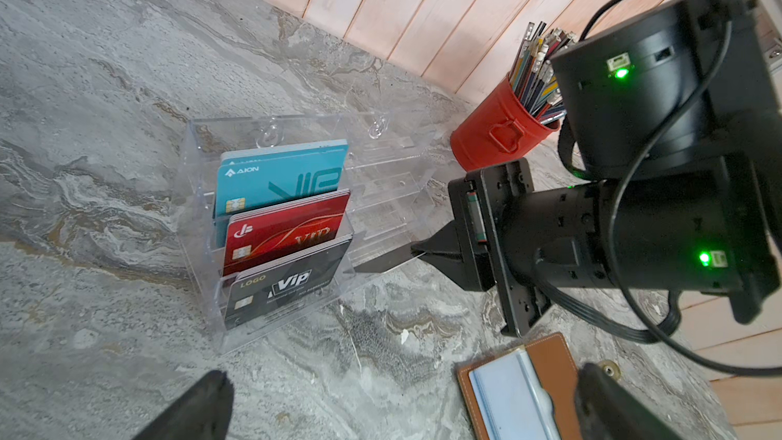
Looking at the image, the red cup at pixel (x=499, y=133) is positioned relative to the red card at pixel (x=270, y=233) in this vertical direction: up.
The direction the red card at pixel (x=270, y=233) must move sideways to be horizontally centred in the image is right.
Along the camera's depth axis, the red card at pixel (x=270, y=233) relative to the red cup at pixel (x=499, y=133) is closer.
